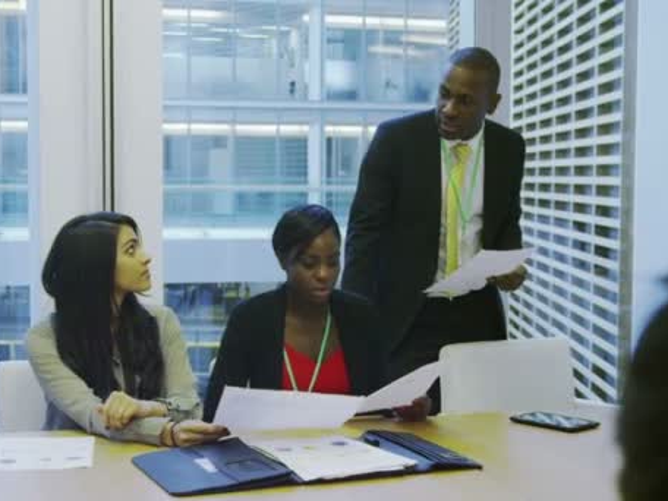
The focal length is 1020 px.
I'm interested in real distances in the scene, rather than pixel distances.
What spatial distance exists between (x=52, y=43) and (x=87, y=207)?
0.59 metres

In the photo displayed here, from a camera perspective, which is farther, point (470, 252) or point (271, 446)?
point (470, 252)

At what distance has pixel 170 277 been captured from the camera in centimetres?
388

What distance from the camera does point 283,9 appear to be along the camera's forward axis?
396cm

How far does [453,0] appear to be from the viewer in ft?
13.8

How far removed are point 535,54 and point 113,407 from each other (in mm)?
2737

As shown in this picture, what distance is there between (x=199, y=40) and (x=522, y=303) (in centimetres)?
189

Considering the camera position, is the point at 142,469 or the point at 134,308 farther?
the point at 134,308

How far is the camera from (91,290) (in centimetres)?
272

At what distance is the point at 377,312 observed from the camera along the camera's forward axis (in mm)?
3120

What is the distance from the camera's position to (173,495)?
6.27 ft

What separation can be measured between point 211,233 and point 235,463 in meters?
1.94

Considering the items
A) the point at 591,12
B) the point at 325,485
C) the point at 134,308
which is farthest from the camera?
the point at 591,12

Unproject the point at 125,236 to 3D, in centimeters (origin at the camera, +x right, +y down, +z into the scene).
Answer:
(-58, -4, 281)

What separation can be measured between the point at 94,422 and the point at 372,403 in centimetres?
65

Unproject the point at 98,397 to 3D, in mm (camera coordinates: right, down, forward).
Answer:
(-597, 374, 2580)

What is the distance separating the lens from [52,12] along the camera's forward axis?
3557 mm

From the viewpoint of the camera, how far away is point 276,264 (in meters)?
4.06

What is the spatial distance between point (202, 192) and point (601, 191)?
150cm

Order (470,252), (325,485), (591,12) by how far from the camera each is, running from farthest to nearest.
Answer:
(591,12) > (470,252) > (325,485)

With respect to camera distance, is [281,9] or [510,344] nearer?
[510,344]

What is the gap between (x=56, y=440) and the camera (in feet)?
7.56

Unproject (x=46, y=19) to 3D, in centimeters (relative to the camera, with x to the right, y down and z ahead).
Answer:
(-101, -81, 355)
